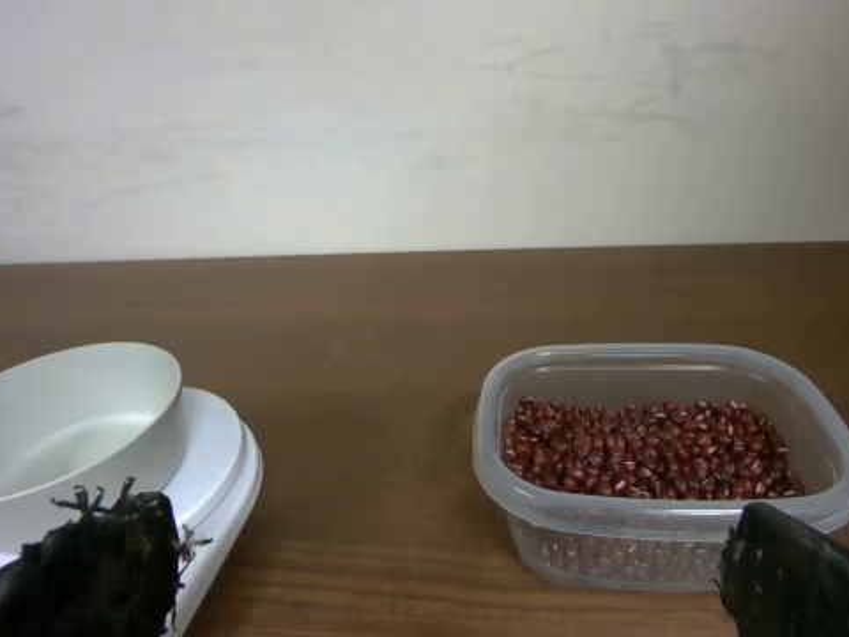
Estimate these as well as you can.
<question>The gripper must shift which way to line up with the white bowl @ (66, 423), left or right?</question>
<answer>left</answer>
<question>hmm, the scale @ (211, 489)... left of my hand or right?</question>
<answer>left</answer>
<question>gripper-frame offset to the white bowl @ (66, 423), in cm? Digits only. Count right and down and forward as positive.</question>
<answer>(-22.7, 11.9, 19.7)</answer>
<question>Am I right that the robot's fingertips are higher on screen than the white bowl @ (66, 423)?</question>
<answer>no</answer>
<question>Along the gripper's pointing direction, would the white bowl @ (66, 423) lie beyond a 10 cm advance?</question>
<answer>yes</answer>
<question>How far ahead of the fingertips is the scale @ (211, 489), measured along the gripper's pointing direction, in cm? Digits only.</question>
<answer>15.6</answer>
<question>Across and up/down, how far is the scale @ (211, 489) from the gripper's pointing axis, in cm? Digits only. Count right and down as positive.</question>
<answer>(-12.8, 12.9)</answer>
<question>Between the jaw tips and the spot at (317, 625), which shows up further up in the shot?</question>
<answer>the jaw tips</answer>
